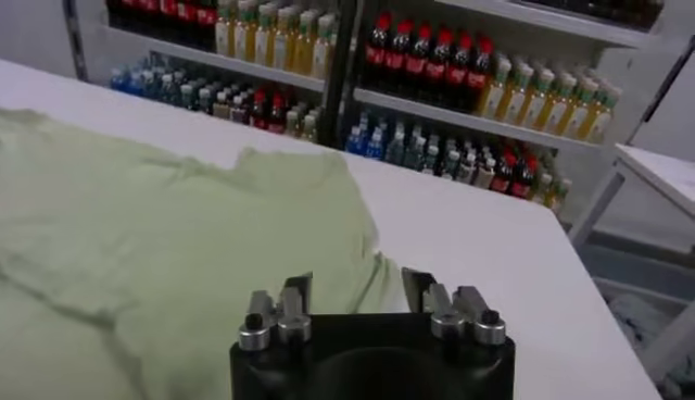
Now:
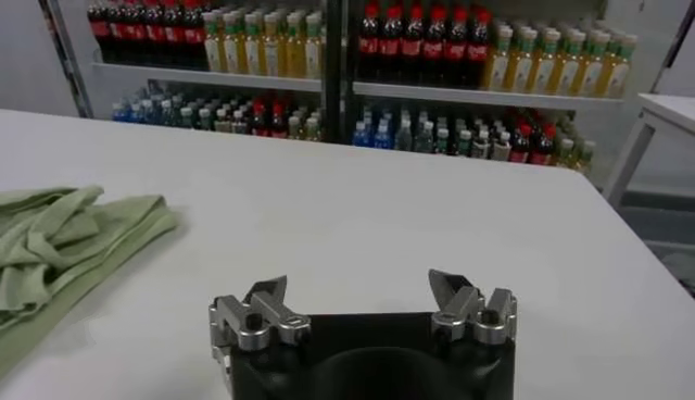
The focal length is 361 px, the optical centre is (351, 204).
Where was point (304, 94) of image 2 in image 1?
[306, 91]
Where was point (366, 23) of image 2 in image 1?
[376, 34]
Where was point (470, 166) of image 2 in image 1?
[453, 189]
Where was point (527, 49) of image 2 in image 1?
[522, 84]
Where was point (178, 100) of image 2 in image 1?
[180, 76]
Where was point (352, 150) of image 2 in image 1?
[345, 156]
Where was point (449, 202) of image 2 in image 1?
[429, 220]
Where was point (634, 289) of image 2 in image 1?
[577, 320]
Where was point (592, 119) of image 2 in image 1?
[572, 159]
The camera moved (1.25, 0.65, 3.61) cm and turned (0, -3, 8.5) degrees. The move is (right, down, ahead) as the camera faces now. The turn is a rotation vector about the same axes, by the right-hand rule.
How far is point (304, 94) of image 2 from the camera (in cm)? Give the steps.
Same point in image 1: (306, 91)
Lens distortion: small
Without the rotation = (306, 91) rotated by (0, 3, -8.5) degrees = (309, 98)
Shift in x = 309 − 304 = 5 px, too small to triangulate
Depth by eye ≈ 149.5 cm
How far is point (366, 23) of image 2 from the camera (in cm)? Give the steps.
Same point in image 1: (376, 34)
Lens distortion: small
Without the rotation = (376, 34) rotated by (0, 3, -8.5) degrees = (369, 30)
Shift in y = 30 − 23 = 7 px, too small to triangulate
Depth by eye ≈ 116.2 cm
